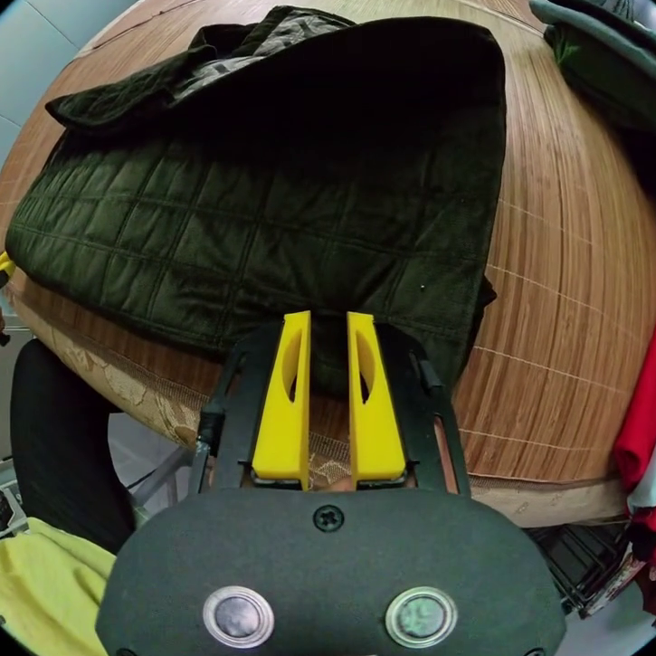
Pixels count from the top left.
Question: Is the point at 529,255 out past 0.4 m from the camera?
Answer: No

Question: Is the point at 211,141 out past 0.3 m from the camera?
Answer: No

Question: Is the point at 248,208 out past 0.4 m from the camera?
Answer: No

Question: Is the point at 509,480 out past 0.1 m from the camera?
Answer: Yes

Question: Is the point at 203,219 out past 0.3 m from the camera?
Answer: No

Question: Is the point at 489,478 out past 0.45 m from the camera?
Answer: No

